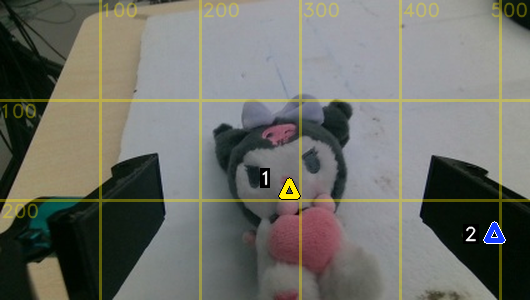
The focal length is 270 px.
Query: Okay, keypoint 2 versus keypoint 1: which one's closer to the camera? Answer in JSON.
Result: {"value": "keypoint 2"}
